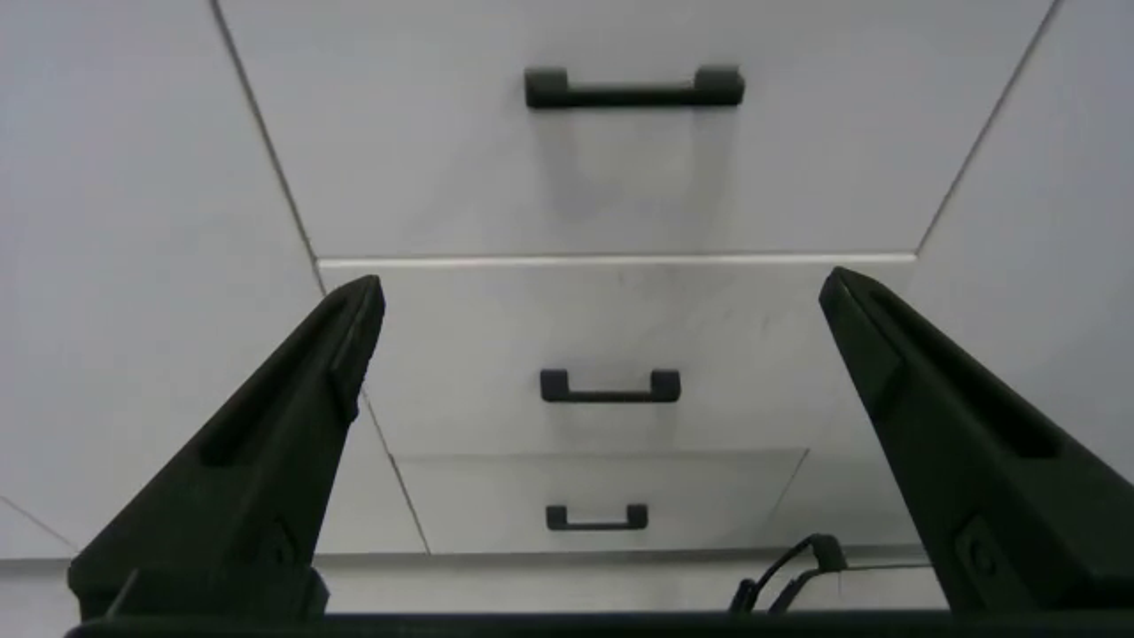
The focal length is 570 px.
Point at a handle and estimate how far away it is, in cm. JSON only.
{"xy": [714, 89], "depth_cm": 27.7}
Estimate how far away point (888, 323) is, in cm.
10.7
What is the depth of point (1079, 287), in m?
0.38
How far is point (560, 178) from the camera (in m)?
0.33
